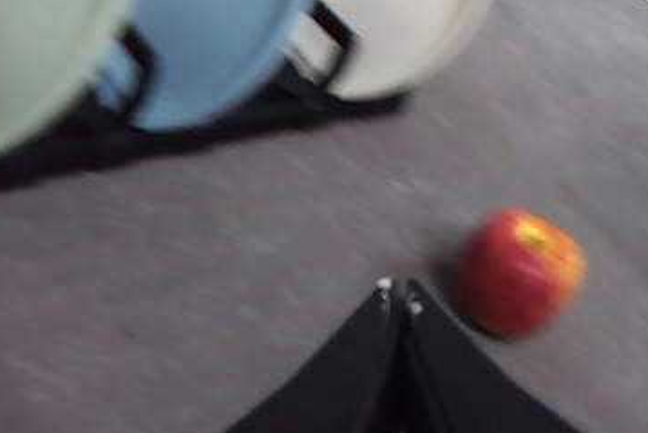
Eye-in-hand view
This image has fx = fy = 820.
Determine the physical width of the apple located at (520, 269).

The span of the apple located at (520, 269) from edge to edge is 0.078 m.

